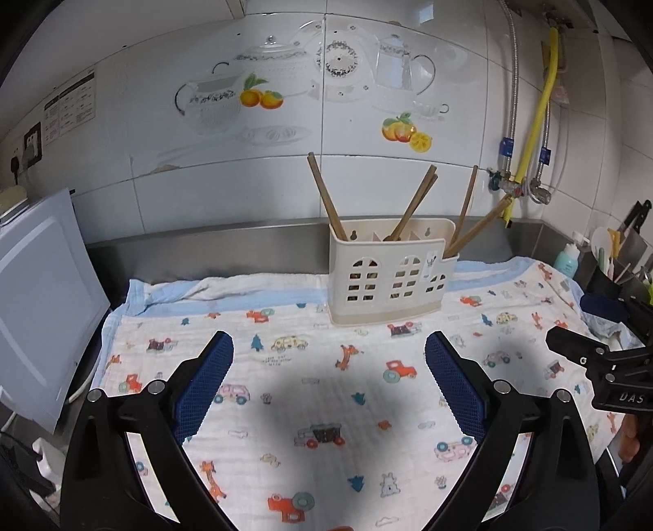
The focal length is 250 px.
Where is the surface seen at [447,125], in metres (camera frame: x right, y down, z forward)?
(0.217, -0.255, 0.376)

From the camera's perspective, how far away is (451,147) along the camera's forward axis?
0.402m

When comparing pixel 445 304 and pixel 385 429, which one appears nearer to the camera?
pixel 385 429

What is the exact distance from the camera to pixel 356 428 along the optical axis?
0.763ft

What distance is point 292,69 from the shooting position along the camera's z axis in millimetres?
291

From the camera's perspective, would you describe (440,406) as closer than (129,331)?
Yes

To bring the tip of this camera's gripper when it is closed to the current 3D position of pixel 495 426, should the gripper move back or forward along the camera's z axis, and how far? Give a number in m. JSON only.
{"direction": "back", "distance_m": 0.082}

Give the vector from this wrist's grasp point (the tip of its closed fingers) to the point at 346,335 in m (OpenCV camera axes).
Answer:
(0.025, 0.068, 0.223)

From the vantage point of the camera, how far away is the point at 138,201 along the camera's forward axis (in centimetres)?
34.1

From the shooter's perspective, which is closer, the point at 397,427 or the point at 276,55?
the point at 397,427

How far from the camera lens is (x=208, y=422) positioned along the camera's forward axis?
0.221 m

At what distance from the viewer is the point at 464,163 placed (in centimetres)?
42.3

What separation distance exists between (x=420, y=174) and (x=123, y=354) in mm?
593

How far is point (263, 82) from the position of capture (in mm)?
294

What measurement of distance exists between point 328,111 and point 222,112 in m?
0.163

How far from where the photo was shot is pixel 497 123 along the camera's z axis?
381mm

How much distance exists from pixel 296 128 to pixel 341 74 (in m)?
0.115

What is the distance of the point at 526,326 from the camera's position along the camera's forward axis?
35.0 cm

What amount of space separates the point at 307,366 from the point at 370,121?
0.378 m

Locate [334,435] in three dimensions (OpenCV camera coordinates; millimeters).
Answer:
(5, 184, 225)

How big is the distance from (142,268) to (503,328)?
0.663m

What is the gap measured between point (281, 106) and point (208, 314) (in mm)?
347

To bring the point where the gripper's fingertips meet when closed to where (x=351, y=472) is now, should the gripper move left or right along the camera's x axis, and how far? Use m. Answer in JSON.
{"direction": "right", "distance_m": 0.023}

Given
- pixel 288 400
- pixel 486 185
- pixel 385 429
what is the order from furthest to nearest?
pixel 486 185
pixel 288 400
pixel 385 429

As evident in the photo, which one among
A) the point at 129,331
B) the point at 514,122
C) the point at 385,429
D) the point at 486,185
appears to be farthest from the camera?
the point at 486,185

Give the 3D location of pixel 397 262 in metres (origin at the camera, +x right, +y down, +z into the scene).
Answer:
(0.088, -0.003, 0.316)

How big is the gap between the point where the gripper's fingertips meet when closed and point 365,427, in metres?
0.183
